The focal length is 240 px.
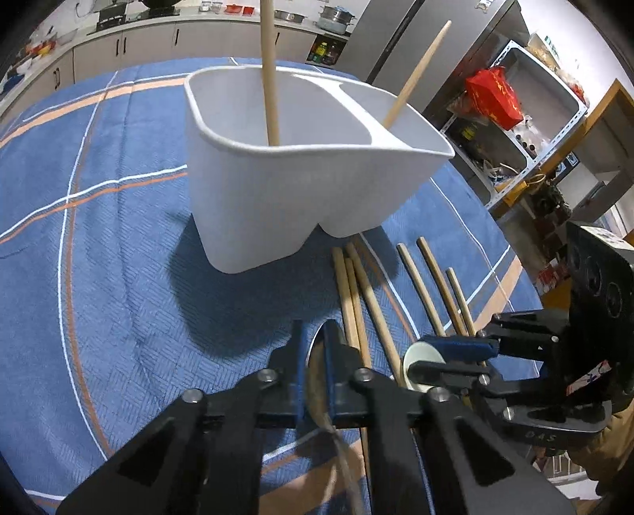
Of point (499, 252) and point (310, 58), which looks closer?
point (499, 252)

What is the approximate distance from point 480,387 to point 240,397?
4.80 inches

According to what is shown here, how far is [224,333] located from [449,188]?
347 mm

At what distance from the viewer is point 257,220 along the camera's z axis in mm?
95

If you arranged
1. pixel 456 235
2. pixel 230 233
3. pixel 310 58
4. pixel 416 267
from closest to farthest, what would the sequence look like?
pixel 230 233, pixel 416 267, pixel 456 235, pixel 310 58

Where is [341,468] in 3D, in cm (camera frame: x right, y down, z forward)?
(1.5, 11.5, 10.1)

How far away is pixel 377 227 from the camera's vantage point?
0.20 m

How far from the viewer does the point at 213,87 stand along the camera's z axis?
0.08 m

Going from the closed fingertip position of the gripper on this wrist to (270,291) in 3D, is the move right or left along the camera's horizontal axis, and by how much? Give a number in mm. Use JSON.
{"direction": "left", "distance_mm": 26}

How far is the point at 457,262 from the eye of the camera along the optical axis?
22.7 centimetres

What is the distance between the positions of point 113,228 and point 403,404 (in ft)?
0.59

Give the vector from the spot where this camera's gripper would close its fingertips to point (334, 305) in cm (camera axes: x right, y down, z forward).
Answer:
(1.2, -0.9, 2.1)

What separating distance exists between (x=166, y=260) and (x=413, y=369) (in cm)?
16.2

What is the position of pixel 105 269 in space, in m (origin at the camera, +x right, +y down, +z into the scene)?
(-0.124, 0.003, 0.104)

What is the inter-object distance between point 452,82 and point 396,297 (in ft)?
4.75

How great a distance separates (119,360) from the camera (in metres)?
0.09

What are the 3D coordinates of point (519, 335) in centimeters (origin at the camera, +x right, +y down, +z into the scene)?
(14.4, 5.0, 12.1)

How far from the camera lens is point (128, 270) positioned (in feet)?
0.36

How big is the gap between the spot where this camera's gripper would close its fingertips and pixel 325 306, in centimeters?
2.1

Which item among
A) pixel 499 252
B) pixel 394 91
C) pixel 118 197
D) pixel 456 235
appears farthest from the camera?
pixel 394 91

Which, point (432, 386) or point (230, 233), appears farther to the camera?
point (432, 386)

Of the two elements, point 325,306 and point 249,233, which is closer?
point 249,233

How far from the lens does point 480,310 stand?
8.17 inches

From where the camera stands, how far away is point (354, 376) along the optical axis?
3.08 inches

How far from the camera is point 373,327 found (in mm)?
154

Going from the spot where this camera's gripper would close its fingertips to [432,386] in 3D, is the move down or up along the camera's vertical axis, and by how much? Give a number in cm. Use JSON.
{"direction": "down", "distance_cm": 4.8}
